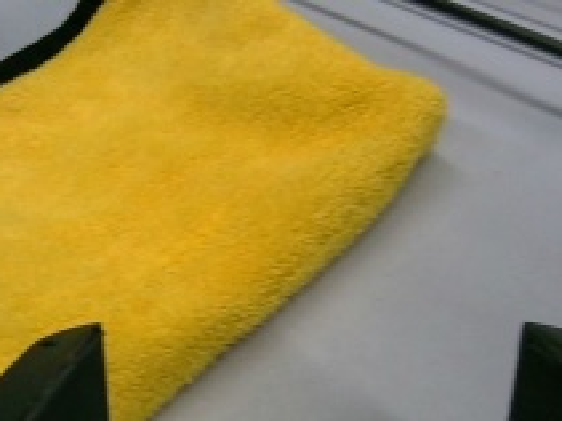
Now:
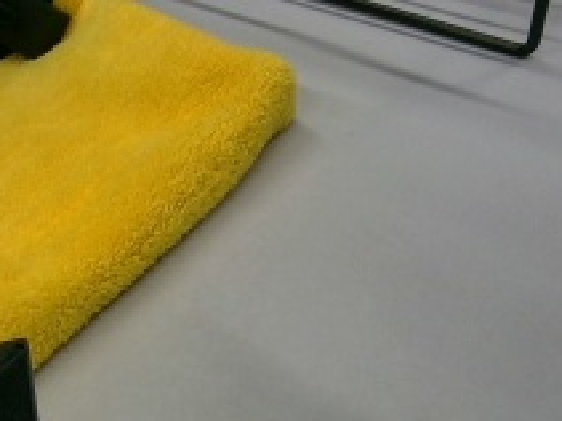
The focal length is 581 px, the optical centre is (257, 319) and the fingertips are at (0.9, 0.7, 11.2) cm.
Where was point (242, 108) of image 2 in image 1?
[391, 138]
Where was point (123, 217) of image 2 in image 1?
[262, 251]
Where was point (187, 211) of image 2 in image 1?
[329, 249]
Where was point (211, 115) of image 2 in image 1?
[356, 144]
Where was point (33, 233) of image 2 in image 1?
[157, 258]
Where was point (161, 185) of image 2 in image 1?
[303, 218]
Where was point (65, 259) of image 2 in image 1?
[198, 294]
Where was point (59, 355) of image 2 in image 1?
[182, 396]
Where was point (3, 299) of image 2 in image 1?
[134, 336]
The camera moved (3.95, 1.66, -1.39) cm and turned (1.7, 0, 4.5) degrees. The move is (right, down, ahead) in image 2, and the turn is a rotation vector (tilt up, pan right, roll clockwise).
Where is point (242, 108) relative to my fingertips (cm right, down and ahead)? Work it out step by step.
Match in image 1: (391, 138)
Lens distortion: small
With the camera's turn undone = (391, 138) rotated by (-1.7, 0, -4.5) degrees = (376, 147)
Shift in x = 376 - 242 = 134 px
Pixels from centre = 376 - 257 = 119 px
Depth = (focal length * move right - pixels from centre * move ahead) / shift = (581 * 3.95 - 119 * (-1.39)) / 134 = (2294.95 - (-165.41)) / 134 = 2460.36 / 134 = 18.4 cm
Right of the camera = (x - centre x) * depth / focal length = (242 - 257) * 18.4 / 581 = -0.5 cm
Down from the camera = (y - centre y) * depth / focal length = (108 - 319) * 18.4 / 581 = -6.7 cm
From the fingertips = (right, down, depth) - fingertips = (-0.5, -6.7, 18.4) - (0.9, 0.7, 11.2) = (-1.4, -7.4, 7.2) cm
Would the fingertips close on that exact spot? no
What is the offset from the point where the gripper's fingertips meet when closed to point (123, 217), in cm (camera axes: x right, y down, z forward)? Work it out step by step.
Match in image 1: (262, 251)
Lens distortion: small
With the camera's turn undone = (262, 251) rotated by (-1.7, 0, -4.5) degrees = (257, 268)
Shift in x = 257 - 123 = 134 px
Pixels from centre = 257 - 257 = 0 px
Depth = (focal length * move right - pixels from centre * move ahead) / shift = (581 * 3.95 - 0 * (-1.39)) / 134 = (2294.95 - 0) / 134 = 2294.95 / 134 = 17.1 cm
Right of the camera = (x - centre x) * depth / focal length = (123 - 257) * 17.1 / 581 = -3.9 cm
Down from the camera = (y - centre y) * depth / focal length = (217 - 319) * 17.1 / 581 = -3.0 cm
From the fingertips = (right, down, depth) - fingertips = (-3.9, -3.0, 17.1) - (0.9, 0.7, 11.2) = (-4.8, -3.7, 5.9) cm
Would the fingertips close on that exact spot? no
